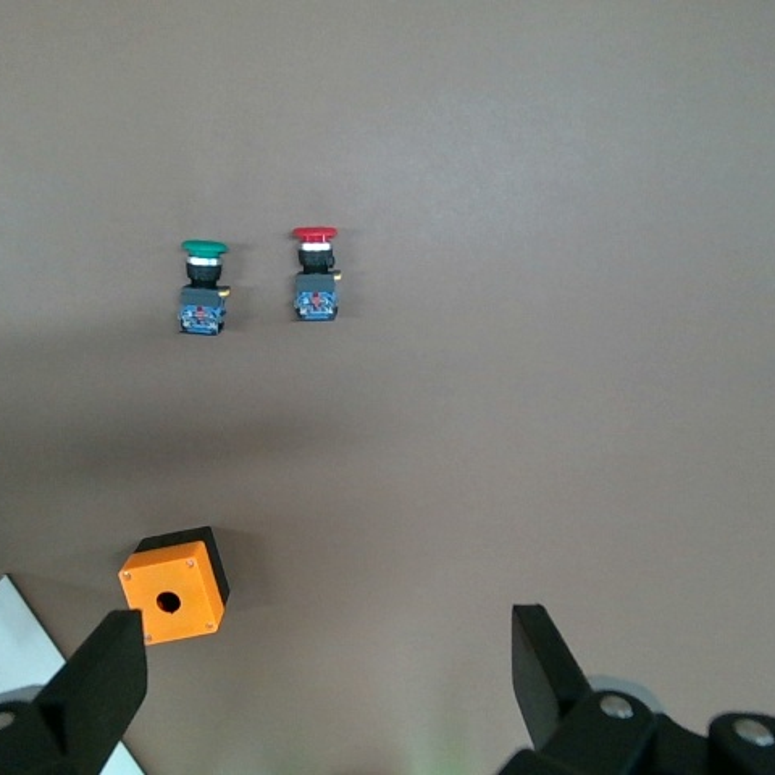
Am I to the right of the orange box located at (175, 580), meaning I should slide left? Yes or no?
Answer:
Yes.
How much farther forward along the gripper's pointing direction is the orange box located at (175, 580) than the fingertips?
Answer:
37.6 centimeters.
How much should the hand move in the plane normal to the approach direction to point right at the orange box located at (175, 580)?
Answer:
Left 15.9 centimeters, down 15.4 centimeters.
